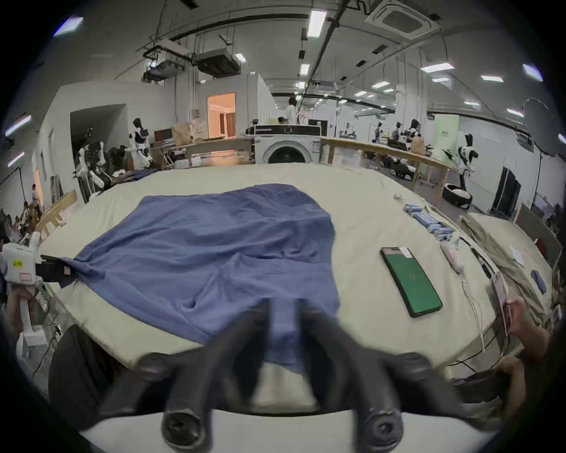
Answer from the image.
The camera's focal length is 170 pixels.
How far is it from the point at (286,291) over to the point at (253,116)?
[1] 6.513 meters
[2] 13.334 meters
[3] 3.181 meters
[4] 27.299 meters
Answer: [1]
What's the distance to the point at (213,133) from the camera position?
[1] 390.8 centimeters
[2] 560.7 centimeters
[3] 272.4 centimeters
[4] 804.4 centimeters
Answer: [2]
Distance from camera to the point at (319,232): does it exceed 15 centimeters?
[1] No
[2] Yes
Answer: [2]
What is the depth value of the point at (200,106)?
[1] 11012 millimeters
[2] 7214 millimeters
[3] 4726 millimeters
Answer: [3]
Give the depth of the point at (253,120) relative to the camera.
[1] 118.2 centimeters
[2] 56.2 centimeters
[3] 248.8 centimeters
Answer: [3]
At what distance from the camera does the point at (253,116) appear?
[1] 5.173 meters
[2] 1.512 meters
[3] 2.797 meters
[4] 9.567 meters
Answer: [1]
